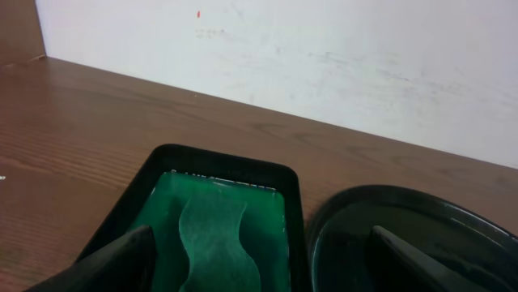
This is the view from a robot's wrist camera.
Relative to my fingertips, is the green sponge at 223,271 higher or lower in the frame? lower
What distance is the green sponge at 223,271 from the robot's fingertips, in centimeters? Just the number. 14.6
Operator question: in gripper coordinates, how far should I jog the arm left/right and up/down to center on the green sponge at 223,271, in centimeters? left: 3.1 / down: 11.8
